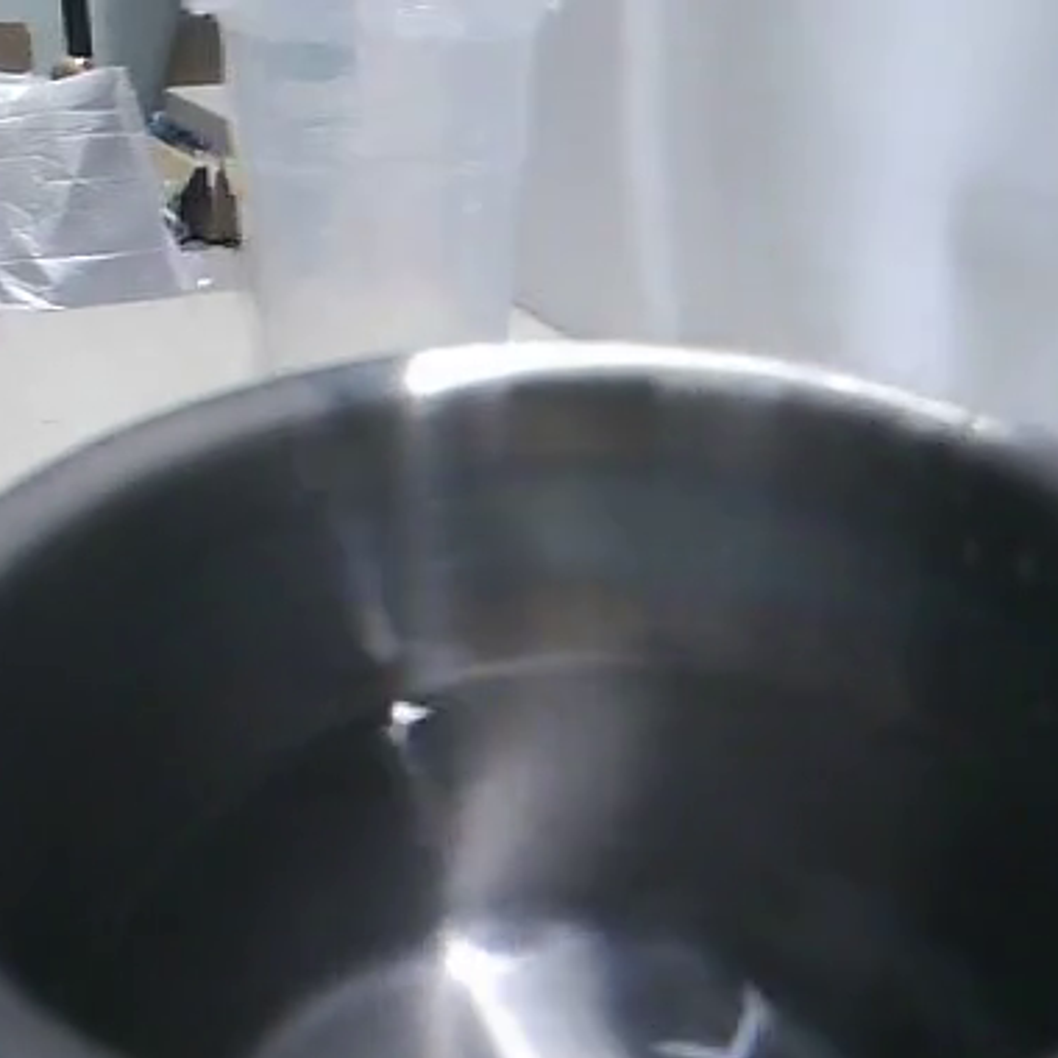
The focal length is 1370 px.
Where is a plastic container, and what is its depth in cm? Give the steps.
Location: (382, 109)
Opposite edges: (243, 185), (519, 185)
Apparent size = 519 - 243 = 276 px
Physical size ≈ 7.0 cm
Distance from the camera = focal length · physical size / apparent size = 1370 · 7.0 / 276 = 34.7 cm
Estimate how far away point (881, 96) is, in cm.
45.5
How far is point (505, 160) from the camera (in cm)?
34.8
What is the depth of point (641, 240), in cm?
57.9
